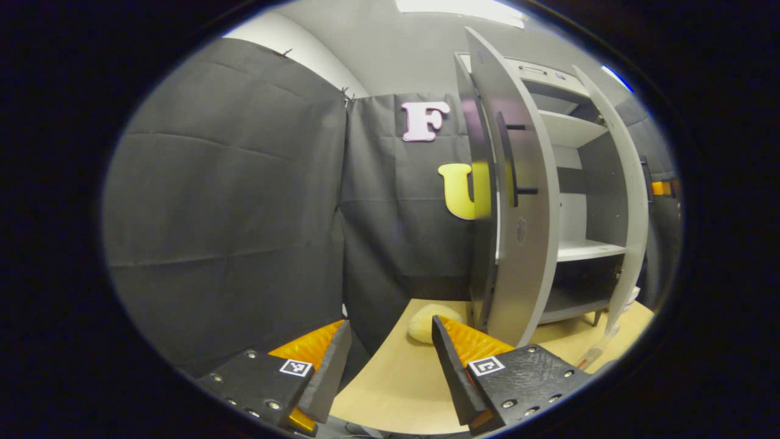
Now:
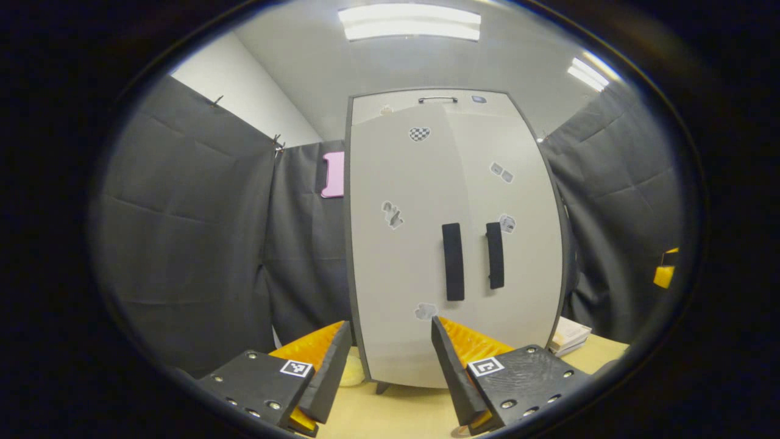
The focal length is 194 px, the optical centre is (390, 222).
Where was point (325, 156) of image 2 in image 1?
[403, 105]
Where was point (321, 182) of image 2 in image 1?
[401, 127]
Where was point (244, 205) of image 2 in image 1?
[319, 145]
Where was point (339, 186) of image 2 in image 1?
[423, 132]
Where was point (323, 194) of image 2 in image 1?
[405, 138]
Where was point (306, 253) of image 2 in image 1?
[390, 194]
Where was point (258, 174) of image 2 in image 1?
[331, 117]
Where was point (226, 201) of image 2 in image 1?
[301, 139]
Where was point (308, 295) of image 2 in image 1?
[389, 239]
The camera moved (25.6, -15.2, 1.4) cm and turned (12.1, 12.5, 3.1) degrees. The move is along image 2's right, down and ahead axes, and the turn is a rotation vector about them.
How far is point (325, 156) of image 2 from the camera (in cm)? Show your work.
In image 1: (403, 105)
Lens distortion: too large to triangulate
Estimated depth: about 131.7 cm
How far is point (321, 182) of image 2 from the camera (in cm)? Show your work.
In image 1: (401, 127)
Lens distortion: too large to triangulate
Estimated depth: about 126.3 cm
